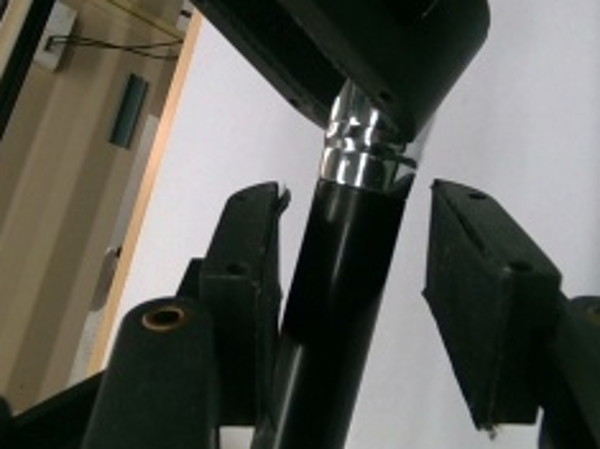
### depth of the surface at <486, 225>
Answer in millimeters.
I'd estimate 83 mm.

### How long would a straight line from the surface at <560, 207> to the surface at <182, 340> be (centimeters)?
roughly 13.8 cm

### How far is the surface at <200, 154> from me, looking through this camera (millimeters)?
Around 404 mm.

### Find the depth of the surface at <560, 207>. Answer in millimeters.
168 mm from the camera.

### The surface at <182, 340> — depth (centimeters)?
Maybe 6.7 cm.

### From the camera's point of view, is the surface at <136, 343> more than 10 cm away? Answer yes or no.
no

